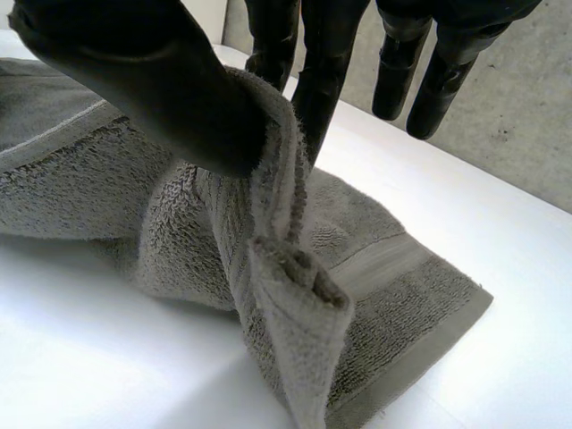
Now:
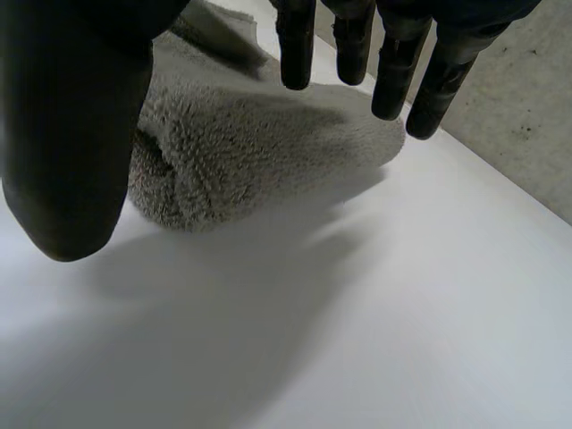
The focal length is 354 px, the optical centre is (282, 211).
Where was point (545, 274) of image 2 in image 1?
[520, 264]
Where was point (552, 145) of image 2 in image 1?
[530, 142]
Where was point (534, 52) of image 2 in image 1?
[493, 66]
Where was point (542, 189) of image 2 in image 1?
[531, 182]
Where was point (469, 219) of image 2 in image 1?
[444, 228]
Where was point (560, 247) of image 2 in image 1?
[545, 235]
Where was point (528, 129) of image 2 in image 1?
[505, 131]
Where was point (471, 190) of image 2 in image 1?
[450, 200]
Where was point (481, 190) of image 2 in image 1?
[461, 198]
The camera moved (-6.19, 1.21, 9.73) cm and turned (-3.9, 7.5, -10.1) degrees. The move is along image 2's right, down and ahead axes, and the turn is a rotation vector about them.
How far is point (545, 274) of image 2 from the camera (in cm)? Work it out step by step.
Match in image 1: (520, 264)
Lens distortion: small
Without the rotation = (520, 264) rotated by (3.9, -7.5, 10.1) degrees = (446, 270)
Disparity in x = 446 - 545 = -99 px
Pixels from centre = 446 - 282 = 164 px
Depth = (focal length × move right - pixels from centre × move ahead) / disparity = (354 × (-6.19) - 164 × 9.73) / (-99) = (-2191.26 - 1595.72) / (-99) = -3786.98 / (-99) = 38.3 cm
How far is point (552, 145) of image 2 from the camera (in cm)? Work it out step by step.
Match in image 1: (530, 142)
Lens distortion: small
Without the rotation = (530, 142) rotated by (3.9, -7.5, 10.1) degrees = (478, 161)
Disparity in x = 478 - 552 = -74 px
Pixels from centre = 478 - 282 = 196 px
Depth = (focal length × move right - pixels from centre × move ahead) / disparity = (354 × (-6.19) - 196 × 9.73) / (-74) = (-2191.26 - 1907.08) / (-74) = -4098.34 / (-74) = 55.4 cm
